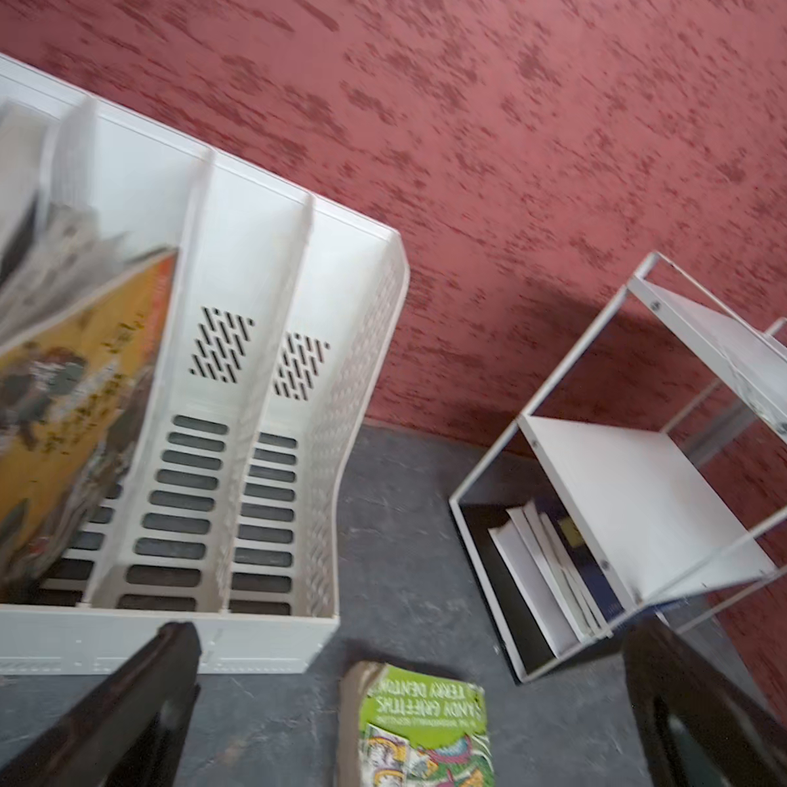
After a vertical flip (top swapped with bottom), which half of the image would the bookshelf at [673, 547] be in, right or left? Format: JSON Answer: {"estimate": "right"}
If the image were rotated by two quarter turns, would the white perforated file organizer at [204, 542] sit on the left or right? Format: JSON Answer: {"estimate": "right"}
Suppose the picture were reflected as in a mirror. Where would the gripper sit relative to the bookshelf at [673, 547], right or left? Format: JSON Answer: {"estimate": "right"}
